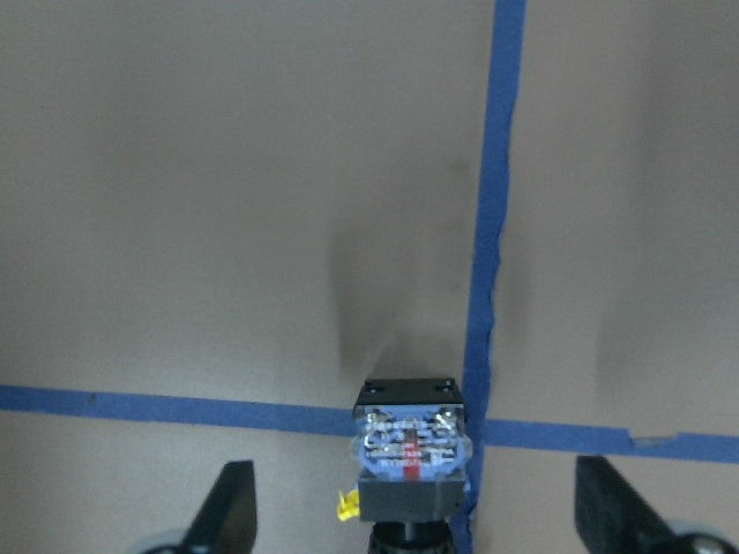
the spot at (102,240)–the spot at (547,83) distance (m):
0.160
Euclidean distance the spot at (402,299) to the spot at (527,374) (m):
0.050
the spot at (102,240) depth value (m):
0.189
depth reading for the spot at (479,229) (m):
0.180
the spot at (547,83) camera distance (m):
0.173
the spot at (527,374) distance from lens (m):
0.185
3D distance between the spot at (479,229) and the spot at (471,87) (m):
0.046
